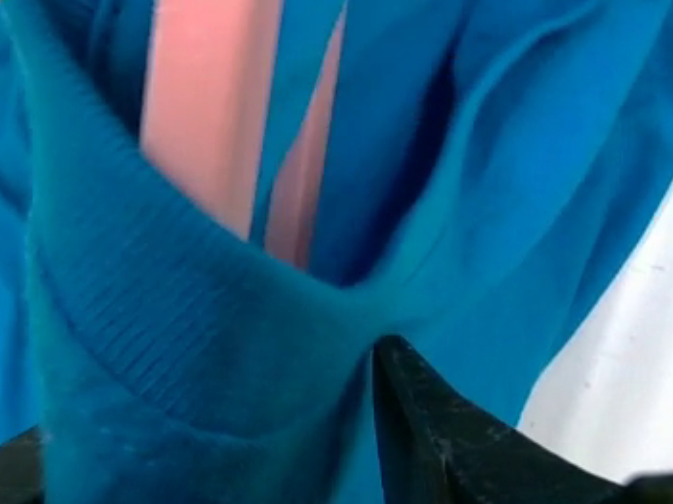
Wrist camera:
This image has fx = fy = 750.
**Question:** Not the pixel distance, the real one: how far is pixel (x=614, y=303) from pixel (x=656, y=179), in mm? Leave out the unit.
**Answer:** 46

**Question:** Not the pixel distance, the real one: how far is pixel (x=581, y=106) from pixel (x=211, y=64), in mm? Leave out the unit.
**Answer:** 158

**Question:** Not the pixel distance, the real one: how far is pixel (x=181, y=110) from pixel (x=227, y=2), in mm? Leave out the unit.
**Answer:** 12

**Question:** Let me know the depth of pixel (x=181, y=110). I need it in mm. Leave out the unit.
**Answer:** 76

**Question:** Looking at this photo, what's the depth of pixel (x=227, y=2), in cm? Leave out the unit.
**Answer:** 8

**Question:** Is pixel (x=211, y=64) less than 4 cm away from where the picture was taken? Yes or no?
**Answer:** No

